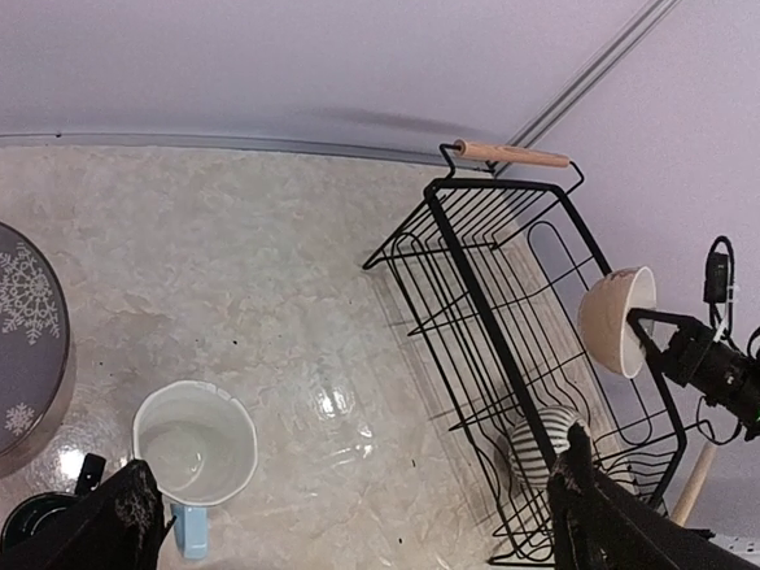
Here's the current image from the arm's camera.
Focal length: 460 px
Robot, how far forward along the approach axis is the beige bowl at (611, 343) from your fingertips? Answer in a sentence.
For the fingertips to be even with the beige bowl at (611, 343), the arm must advance 10.4 in.
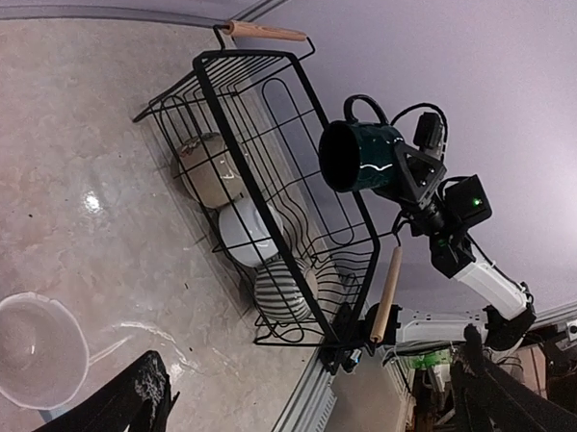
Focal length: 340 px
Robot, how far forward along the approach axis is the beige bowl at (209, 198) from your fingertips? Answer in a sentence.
For the fingertips to be even with the beige bowl at (209, 198), the arm must advance 14.1 in.
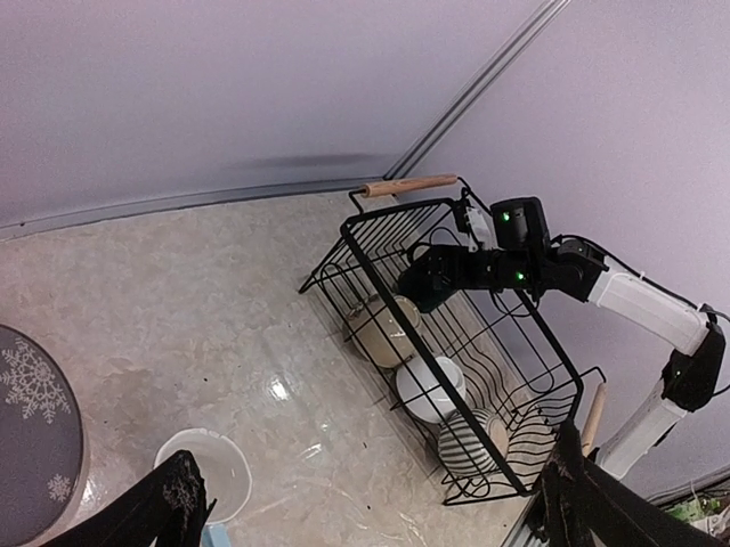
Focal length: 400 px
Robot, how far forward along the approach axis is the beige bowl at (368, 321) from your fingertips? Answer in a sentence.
For the fingertips to be even with the beige bowl at (368, 321), the arm must advance 14.4 in.
